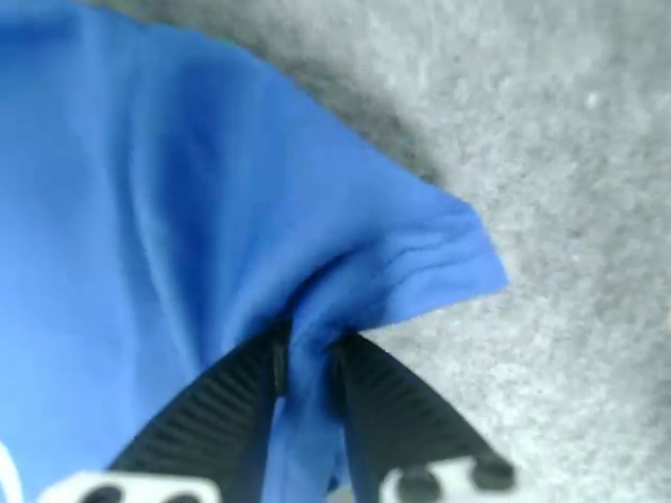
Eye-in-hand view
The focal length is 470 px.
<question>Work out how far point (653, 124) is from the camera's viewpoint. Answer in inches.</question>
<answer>About 4.5 in</answer>
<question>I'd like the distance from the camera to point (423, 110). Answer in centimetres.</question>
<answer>About 11.3 cm</answer>
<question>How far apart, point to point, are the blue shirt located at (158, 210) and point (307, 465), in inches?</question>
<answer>About 3.3 in</answer>
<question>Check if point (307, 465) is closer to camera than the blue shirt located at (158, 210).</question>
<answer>Nope</answer>
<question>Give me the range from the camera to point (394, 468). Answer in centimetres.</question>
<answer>About 8.1 cm</answer>
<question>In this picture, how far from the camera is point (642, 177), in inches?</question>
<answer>About 4.7 in</answer>
